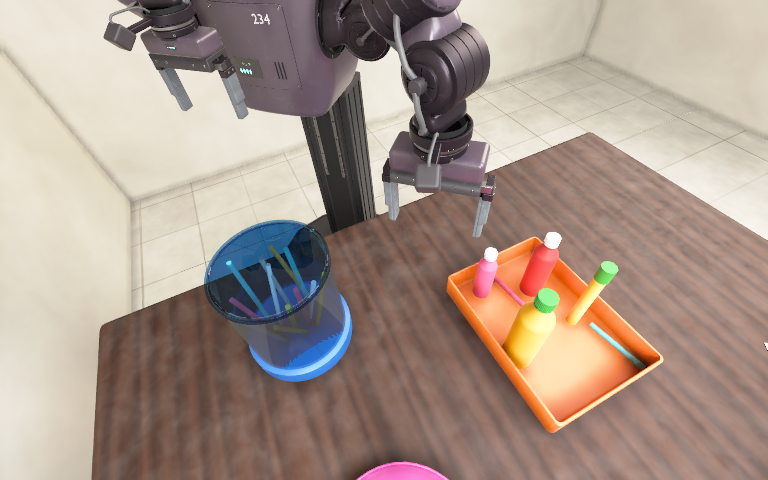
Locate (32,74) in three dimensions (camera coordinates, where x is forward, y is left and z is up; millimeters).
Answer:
(1542, 1537, 723)

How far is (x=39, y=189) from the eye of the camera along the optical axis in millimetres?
1325

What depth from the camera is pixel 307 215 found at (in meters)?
1.943

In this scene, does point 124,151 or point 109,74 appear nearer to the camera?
point 109,74

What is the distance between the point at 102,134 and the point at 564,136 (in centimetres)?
263.9

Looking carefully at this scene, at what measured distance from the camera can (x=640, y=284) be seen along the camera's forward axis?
27.81 inches

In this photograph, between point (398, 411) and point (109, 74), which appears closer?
point (398, 411)

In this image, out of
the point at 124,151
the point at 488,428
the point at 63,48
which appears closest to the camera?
the point at 488,428

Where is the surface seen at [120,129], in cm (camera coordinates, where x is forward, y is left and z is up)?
(183.2, 136.8, 57.4)

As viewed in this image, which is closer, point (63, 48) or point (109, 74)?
point (63, 48)

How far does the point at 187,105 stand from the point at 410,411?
26.02 inches

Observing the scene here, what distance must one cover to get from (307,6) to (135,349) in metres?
0.718

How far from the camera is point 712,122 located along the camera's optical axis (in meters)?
2.250

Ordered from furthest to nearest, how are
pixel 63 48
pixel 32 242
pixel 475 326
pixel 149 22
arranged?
pixel 63 48
pixel 32 242
pixel 475 326
pixel 149 22

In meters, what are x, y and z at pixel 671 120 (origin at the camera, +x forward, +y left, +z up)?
(2.291, -1.867, 0.776)

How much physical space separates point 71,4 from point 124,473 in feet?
6.017

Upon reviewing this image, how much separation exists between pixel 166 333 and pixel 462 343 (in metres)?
0.581

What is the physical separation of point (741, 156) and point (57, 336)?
3.311 meters

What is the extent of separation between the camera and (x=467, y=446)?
545 millimetres

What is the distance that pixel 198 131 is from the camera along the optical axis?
201.0 cm

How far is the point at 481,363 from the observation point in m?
0.626

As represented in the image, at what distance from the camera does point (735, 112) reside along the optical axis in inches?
86.29

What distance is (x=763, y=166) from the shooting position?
6.436 feet
